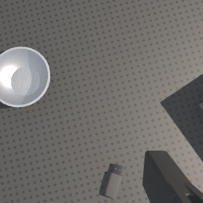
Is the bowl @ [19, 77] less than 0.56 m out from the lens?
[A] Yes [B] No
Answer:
A
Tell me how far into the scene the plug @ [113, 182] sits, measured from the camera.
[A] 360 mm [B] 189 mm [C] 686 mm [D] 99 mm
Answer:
A
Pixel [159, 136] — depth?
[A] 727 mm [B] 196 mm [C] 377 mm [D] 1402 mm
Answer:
C
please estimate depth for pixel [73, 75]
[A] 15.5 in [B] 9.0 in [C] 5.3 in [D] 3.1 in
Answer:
A
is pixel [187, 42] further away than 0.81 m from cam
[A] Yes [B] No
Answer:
B
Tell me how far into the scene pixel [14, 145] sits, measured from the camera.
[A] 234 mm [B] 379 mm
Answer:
B
